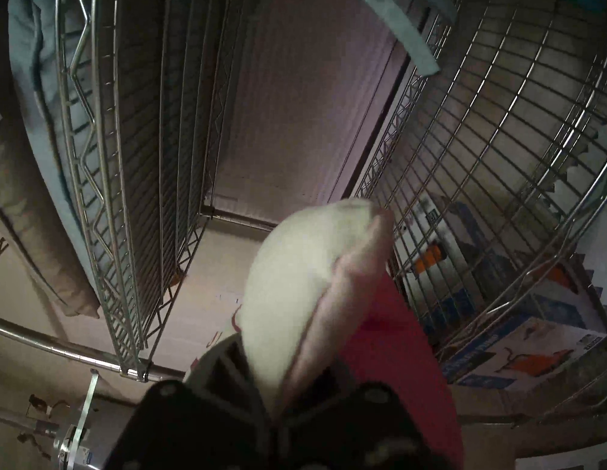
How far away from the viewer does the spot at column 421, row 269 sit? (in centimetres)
44.6 centimeters

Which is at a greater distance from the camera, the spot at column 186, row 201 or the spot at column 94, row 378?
the spot at column 94, row 378

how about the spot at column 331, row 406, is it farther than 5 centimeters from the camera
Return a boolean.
true

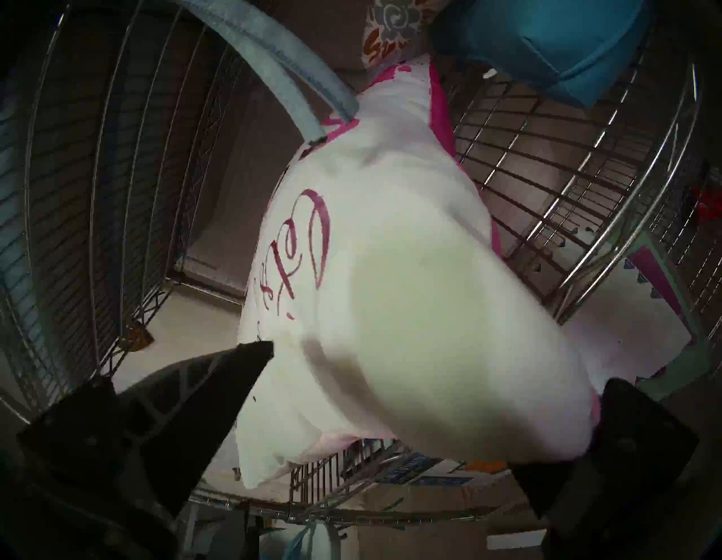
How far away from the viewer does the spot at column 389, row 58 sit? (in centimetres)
29.6 centimeters

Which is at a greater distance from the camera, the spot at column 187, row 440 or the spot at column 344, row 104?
the spot at column 344, row 104

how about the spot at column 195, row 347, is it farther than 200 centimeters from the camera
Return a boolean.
false

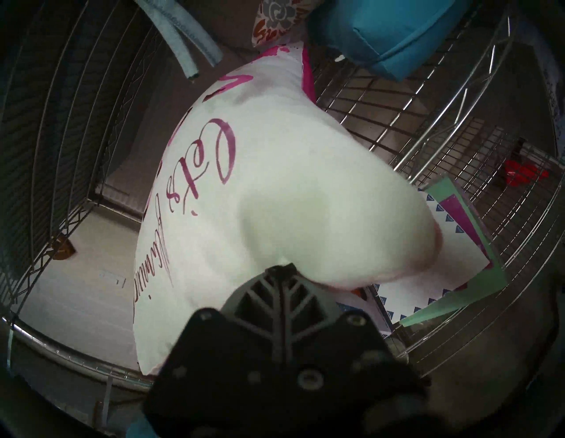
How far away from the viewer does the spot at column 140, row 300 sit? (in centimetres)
26.9 centimeters

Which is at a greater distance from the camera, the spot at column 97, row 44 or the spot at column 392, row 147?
the spot at column 392, row 147

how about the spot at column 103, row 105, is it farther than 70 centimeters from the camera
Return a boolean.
false

